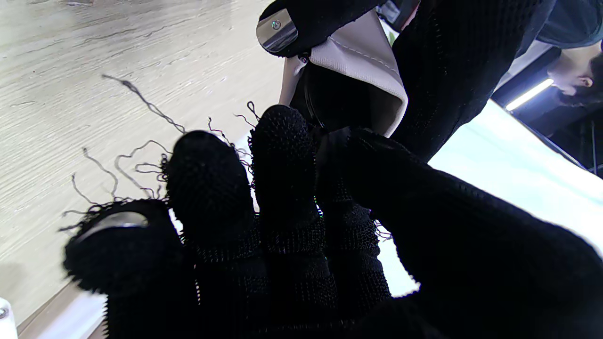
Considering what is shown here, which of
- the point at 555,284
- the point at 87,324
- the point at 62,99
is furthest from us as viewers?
the point at 87,324

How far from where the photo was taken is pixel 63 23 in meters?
0.16

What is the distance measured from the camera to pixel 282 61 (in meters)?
0.49

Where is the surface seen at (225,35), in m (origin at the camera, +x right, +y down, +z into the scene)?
(-0.083, -0.156, 0.299)

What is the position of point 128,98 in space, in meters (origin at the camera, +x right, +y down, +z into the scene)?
(-0.158, -0.066, 0.241)

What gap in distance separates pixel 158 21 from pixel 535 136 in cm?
125.3

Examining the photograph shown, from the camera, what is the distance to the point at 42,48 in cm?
16.0

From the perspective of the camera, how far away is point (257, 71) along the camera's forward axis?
42.5cm

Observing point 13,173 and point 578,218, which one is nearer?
point 13,173

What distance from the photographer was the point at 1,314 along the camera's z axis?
225 millimetres

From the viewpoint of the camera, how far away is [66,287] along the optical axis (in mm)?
337

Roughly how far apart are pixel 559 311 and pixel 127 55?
279mm

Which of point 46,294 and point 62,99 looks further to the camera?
point 46,294

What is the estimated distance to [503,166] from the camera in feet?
2.63

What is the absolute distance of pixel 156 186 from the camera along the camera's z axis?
37.6 cm

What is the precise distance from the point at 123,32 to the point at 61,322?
0.41 m

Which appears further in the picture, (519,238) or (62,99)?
(62,99)

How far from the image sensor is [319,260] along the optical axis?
0.301 ft

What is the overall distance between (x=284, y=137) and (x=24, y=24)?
184 millimetres

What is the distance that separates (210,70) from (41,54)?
0.17 metres

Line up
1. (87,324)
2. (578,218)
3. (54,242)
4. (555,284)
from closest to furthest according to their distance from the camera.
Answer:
1. (555,284)
2. (54,242)
3. (87,324)
4. (578,218)

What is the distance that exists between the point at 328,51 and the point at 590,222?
1.10 m

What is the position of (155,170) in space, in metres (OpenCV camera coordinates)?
(-0.192, 0.001, 0.348)
